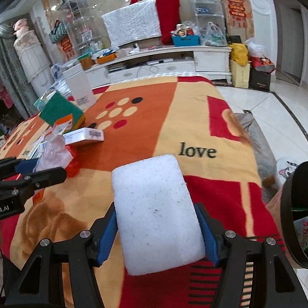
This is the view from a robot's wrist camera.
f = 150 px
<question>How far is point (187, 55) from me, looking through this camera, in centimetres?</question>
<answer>146.6 centimetres</answer>
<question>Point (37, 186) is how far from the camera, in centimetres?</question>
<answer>10.4 centimetres</answer>
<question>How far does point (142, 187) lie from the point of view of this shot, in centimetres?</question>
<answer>10.4 centimetres</answer>
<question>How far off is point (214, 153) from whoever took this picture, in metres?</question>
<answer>0.199 metres</answer>
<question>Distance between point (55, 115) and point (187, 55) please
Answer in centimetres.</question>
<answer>177.4 centimetres</answer>
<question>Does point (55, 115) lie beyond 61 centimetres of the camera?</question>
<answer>no</answer>
